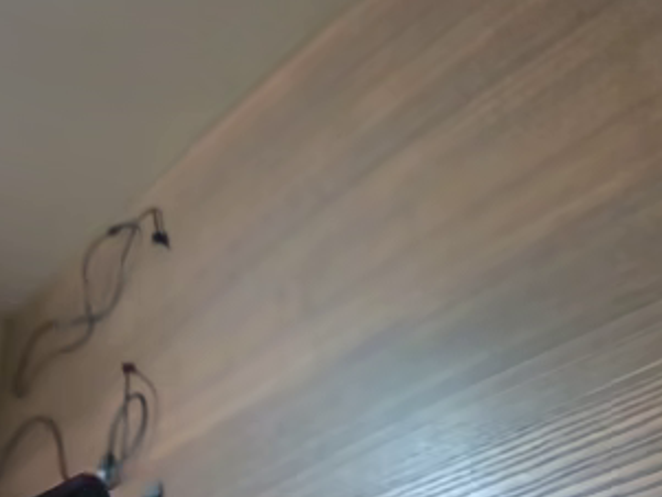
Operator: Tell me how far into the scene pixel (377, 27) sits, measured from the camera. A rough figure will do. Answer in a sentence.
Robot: The camera is separated from pixel (377, 27) by 72 cm.
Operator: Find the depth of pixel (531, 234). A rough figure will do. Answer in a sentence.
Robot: From the viewpoint of this photo, pixel (531, 234) is 49 cm away.
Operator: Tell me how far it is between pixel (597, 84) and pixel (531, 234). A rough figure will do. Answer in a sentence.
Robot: The 3D distance between pixel (597, 84) and pixel (531, 234) comes to 12 cm.
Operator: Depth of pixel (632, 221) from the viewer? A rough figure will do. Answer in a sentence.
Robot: From the lens, pixel (632, 221) is about 44 cm away.
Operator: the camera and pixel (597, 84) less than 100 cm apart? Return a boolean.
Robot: true
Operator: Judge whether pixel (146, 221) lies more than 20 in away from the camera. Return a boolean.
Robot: true
